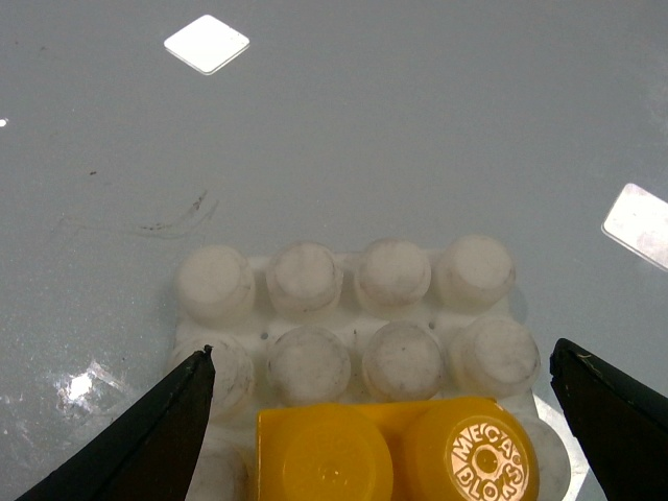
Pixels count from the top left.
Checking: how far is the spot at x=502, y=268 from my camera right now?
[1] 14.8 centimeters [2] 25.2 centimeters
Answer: 1
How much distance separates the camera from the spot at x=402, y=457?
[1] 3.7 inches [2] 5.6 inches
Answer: 1
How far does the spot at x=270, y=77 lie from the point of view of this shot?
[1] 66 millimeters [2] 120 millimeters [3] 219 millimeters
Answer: 3
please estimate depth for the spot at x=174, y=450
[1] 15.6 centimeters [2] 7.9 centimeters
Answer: 2
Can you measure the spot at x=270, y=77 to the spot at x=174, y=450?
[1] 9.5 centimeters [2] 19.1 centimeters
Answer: 2
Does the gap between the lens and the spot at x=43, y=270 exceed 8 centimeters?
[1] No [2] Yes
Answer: 2
